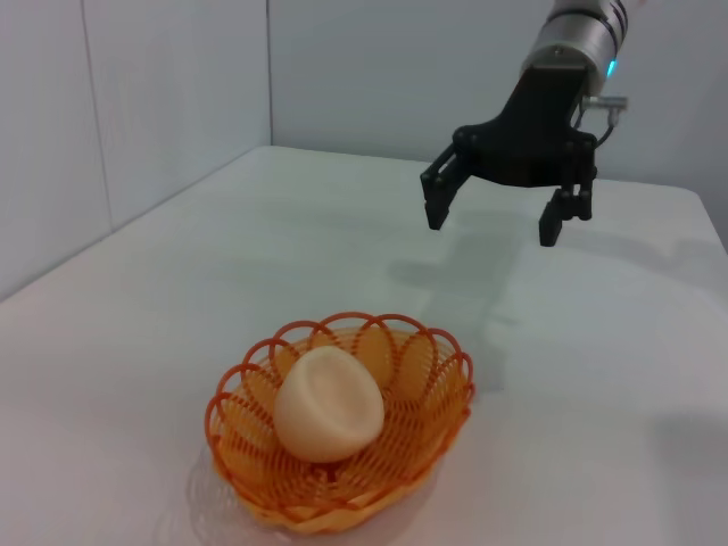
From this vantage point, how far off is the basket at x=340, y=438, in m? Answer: About 0.340 m
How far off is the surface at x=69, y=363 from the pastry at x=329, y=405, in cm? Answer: About 19.9 cm
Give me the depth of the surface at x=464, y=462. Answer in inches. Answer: About 14.9 in
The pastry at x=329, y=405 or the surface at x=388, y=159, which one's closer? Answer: The pastry at x=329, y=405
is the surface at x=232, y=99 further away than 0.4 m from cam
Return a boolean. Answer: True
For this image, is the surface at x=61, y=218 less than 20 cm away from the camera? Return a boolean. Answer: False
